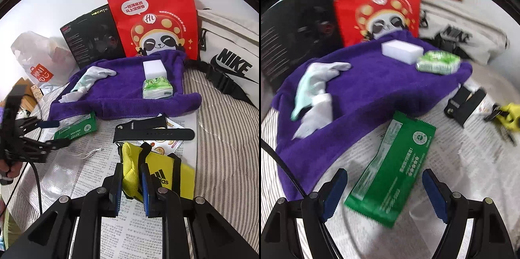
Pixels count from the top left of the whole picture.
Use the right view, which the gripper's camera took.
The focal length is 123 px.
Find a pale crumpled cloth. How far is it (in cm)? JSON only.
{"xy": [315, 93], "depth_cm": 15.9}
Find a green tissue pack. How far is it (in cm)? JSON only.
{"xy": [438, 62], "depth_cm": 16.4}
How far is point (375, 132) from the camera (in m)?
0.149
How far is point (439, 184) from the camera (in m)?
0.084
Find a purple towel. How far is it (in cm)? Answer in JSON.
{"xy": [377, 89], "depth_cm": 18.0}
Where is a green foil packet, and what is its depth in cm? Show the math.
Pixel: (393, 169)
Edges: (374, 157), (415, 180)
Size in pixels = √((415 − 374)² + (180 − 157)²) = 47 px
True size ≈ 5.0 cm
Depth = focal length × true size ÷ size in pixels = 123 × 5.0 ÷ 47 = 13.1 cm
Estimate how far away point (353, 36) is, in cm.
20.5
